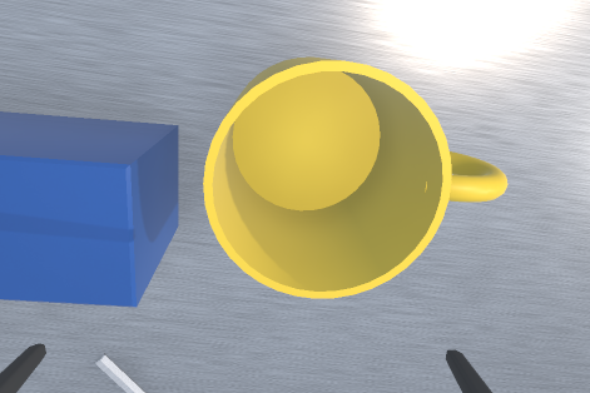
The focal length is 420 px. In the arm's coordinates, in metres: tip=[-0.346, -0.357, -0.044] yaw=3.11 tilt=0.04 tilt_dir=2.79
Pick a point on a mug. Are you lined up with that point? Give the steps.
Mug: pixel (333, 178)
Where the gripper would land: (250, 271)
Gap right in the picture ≈ 0.042 m
Gap up in the picture ≈ 0.010 m
Picture right, in the arm's axes = (cos(yaw), sin(yaw)) = (cos(3.11), sin(3.11)) = (-1.000, 0.032)
Picture up, in the arm's axes = (-sin(yaw), cos(yaw)) = (-0.032, -1.000)
Move = gap right · picture right + gap up · picture up = 0.042 · (-1.000, 0.032) + 0.010 · (-0.032, -1.000) = (-0.042, -0.009) m
Target = tip + move = (-0.346, -0.357) + (-0.042, -0.009) = (-0.388, -0.366) m
Length of the move = √((-0.042)² + (-0.009)²) = 0.043 m
Lined up (within 0.02 m)? 0.043 ≥ 0.02, so no
